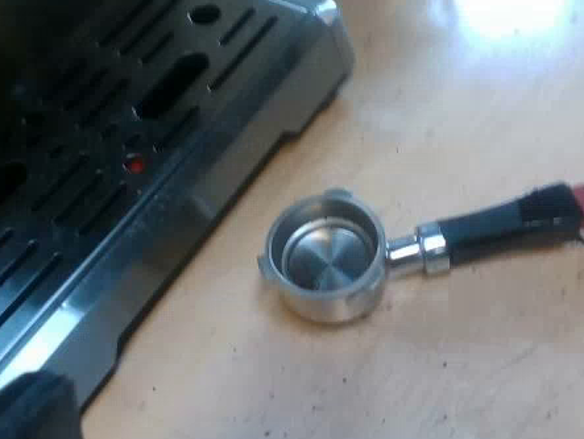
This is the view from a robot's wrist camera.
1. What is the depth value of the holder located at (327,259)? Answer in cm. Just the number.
40
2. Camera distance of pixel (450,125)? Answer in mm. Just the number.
479
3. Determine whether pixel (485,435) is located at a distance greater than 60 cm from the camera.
No.
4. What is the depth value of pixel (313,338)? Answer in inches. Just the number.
16
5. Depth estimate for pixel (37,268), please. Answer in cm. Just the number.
37
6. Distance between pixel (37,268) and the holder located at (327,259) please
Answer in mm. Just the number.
139
